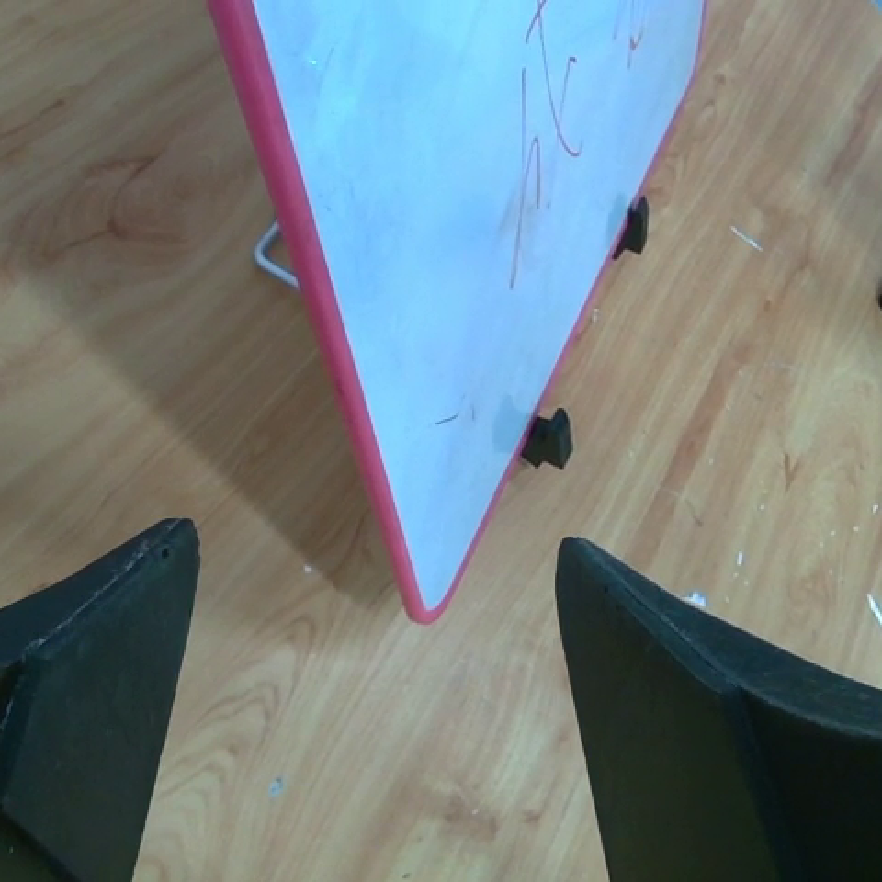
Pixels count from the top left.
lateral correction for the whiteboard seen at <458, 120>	Right.
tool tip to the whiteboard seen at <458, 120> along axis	11.5 cm.
